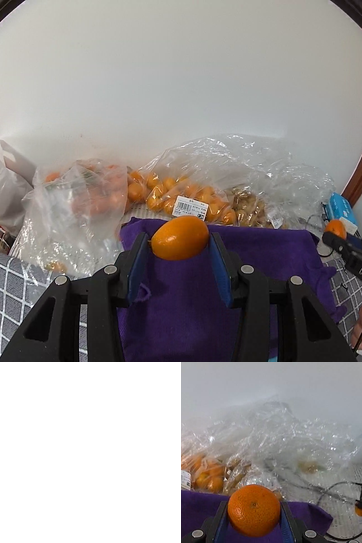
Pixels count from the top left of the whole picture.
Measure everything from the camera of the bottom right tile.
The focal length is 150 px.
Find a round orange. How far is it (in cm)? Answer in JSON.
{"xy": [254, 510], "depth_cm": 10.0}
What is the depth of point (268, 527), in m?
0.10
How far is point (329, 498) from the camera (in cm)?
25.4
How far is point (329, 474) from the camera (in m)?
0.27
